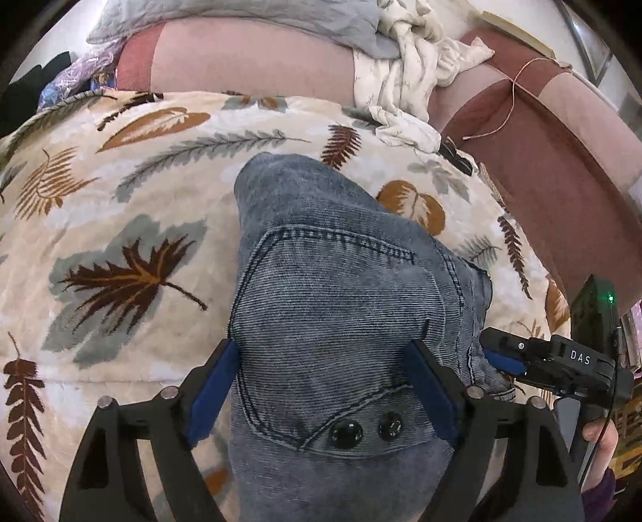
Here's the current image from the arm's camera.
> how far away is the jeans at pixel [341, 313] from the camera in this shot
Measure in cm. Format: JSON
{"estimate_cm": 11.2}
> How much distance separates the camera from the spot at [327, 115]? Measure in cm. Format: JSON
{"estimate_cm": 40.4}
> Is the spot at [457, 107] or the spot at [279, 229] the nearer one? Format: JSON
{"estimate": "spot at [279, 229]"}
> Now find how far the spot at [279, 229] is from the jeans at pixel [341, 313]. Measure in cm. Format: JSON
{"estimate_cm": 5.2}
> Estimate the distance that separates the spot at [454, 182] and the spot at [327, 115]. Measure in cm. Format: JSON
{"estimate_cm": 28.9}
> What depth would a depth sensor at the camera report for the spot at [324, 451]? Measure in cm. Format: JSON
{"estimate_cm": 9.0}
